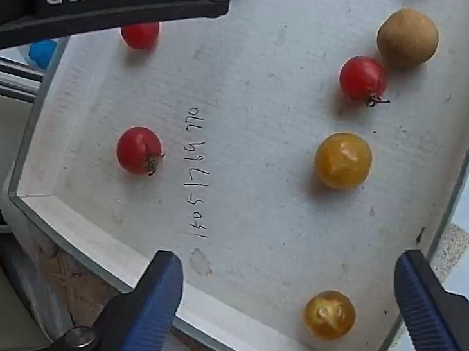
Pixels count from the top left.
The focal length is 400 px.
Across the image, toward the yellow cherry tomato at <345, 155>, which way does the small red tomato at <137, 149> need to go? Left or right? right
Vertically in the image, from the yellow cherry tomato at <345, 155> to the tan round fruit at <409, 36>: up or down? up
Which is it in the photo: is the small red tomato at <137, 149> to the left or to the right of the tan round fruit at <409, 36>? left
